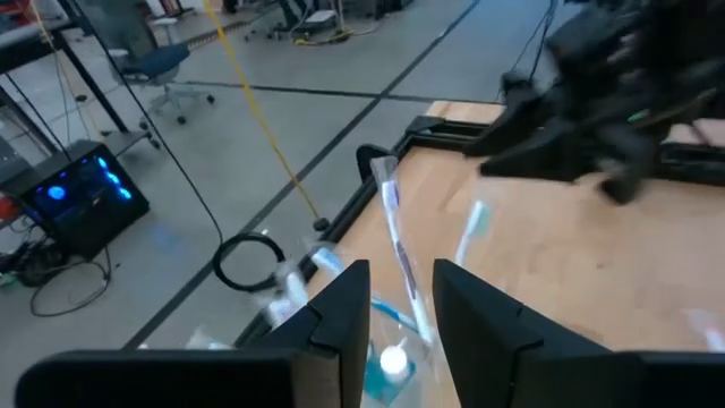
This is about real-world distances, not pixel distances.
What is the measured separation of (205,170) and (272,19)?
3020 millimetres

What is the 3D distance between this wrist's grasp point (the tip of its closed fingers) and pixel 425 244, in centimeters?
41.6

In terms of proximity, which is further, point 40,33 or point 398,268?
point 40,33

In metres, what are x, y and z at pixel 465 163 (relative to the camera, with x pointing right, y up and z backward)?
(0.173, 0.076, -0.636)

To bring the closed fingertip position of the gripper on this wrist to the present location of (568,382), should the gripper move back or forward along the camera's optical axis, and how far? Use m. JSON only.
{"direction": "back", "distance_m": 0.064}

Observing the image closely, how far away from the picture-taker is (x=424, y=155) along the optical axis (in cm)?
67.6

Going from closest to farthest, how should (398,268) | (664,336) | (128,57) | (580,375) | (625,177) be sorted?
(580,375) < (625,177) < (664,336) < (398,268) < (128,57)

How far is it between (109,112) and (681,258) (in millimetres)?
3408

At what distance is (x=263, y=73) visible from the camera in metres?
3.651

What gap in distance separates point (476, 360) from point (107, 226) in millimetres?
2472

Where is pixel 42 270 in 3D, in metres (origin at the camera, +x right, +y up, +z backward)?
(-1.731, -0.337, -1.944)

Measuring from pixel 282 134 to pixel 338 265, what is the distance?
7.982 feet

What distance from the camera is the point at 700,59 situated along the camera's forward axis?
25.4 cm

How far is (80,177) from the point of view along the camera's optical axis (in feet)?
6.310

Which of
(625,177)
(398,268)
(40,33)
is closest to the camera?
(625,177)

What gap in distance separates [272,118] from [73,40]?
144.9 centimetres

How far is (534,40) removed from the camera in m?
3.001

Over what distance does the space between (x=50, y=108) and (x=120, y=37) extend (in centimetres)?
73.9

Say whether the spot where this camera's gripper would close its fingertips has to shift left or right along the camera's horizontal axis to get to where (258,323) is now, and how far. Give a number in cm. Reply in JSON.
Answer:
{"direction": "left", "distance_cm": 14.1}

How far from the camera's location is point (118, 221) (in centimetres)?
209.8

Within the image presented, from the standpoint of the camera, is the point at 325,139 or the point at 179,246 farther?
the point at 325,139

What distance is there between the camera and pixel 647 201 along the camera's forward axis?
49.6 cm

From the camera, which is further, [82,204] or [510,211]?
[82,204]

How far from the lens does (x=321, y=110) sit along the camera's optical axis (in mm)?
2790

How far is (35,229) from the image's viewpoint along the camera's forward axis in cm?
204.5

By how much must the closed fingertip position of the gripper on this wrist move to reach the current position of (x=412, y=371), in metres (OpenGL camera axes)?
(0.030, -0.120, -0.202)

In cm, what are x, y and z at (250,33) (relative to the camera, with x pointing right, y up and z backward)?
(-149.0, 226.4, -474.6)
